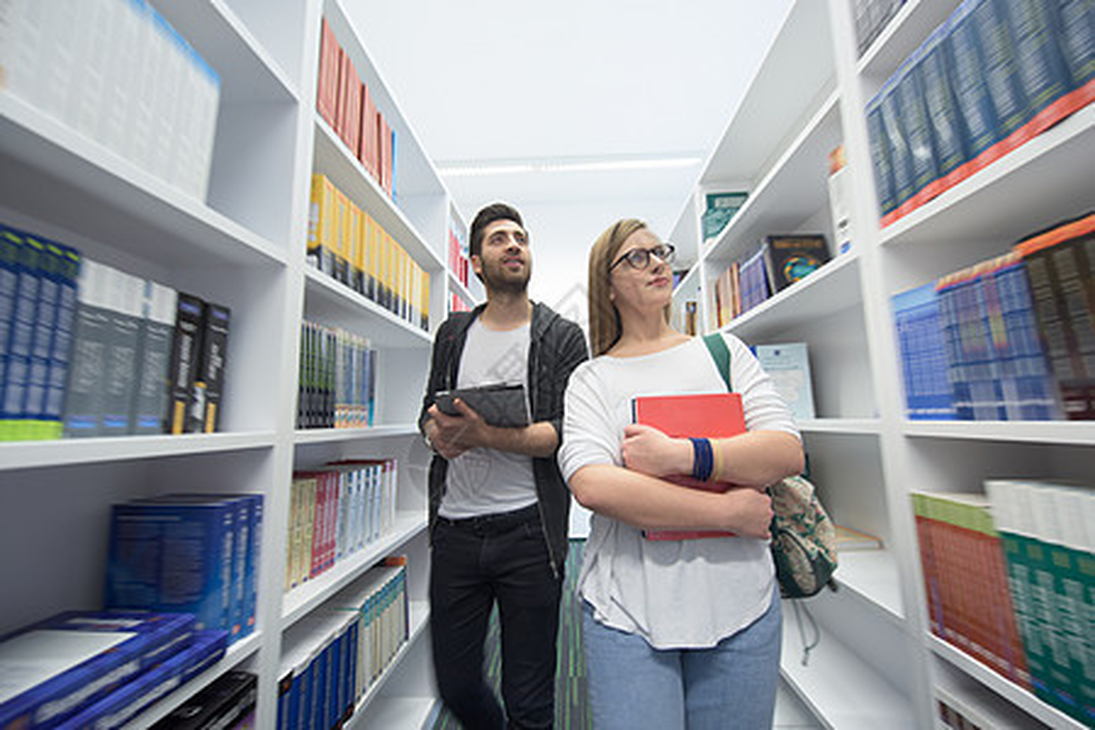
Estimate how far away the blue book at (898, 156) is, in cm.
94.3
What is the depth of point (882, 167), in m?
0.99
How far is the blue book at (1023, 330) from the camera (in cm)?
70.8
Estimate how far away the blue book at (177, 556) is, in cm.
75.6
